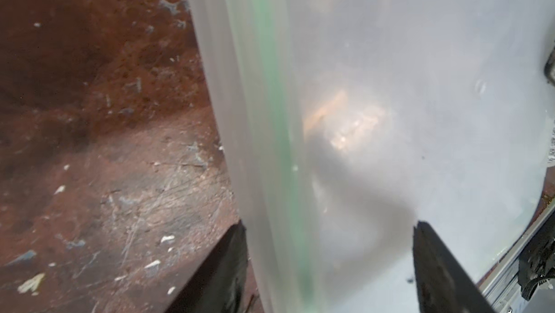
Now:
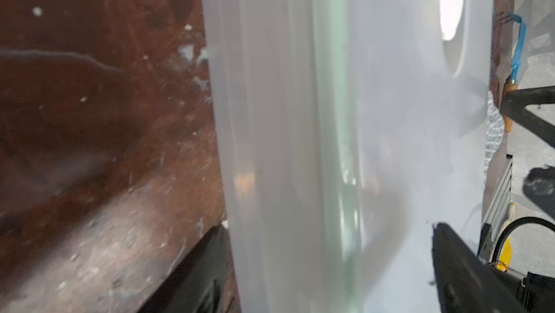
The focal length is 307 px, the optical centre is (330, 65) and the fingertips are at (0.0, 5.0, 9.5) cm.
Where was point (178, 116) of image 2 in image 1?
[149, 42]
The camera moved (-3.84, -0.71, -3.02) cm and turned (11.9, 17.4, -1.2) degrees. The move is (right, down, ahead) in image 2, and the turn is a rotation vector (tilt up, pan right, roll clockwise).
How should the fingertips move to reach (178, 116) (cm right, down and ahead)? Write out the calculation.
Match in image 1: (149, 42)
Lens distortion: small
Corrected for the turn = (149, 42) rotated by (-11.9, -17.4, 1.2) degrees = (-12, 103)
Shift in x = -12 − 178 = -190 px
Pixels from centre = -12 − 330 = -342 px
Depth = (focal length × move right − pixels from centre × move ahead) ÷ shift = (307 × (-3.84) − (-342) × (-3.02)) ÷ (-190) = (-1178.88 − 1032.84) ÷ (-190) = -2211.72 ÷ (-190) = 11.6 cm
Right of the camera = (x − centre x) × depth ÷ focal length = (178 − 330) × 11.6 ÷ 307 = -5.7 cm
Down from the camera = (y − centre y) × depth ÷ focal length = (116 − 65) × 11.6 ÷ 307 = 1.9 cm
Offset = (right, down, depth) − fingertips = (-5.7, 1.9, 11.6) − (0.0, 5.0, 9.5) = (-5.7, -3.1, 2.1) cm
Between the fingers? no
